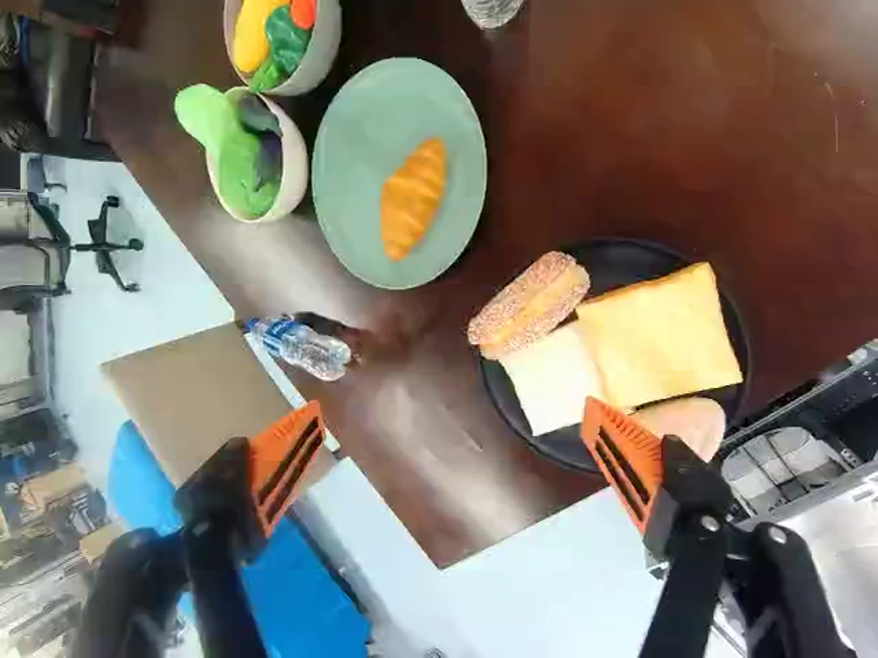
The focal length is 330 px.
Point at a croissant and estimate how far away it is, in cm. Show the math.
Position in the image: (413, 200)
Edge pixels: (384, 251), (437, 138)
Apparent size = sqrt((437 - 384)^2 + (251 - 138)^2) = 125 px
Real size: about 13.7 cm
Distance from the camera = focal length * real size / apparent size = 330 * 13.7 / 125 = 36.2 cm
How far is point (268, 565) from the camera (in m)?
1.722
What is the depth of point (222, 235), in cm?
57.7
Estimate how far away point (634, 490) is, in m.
0.132
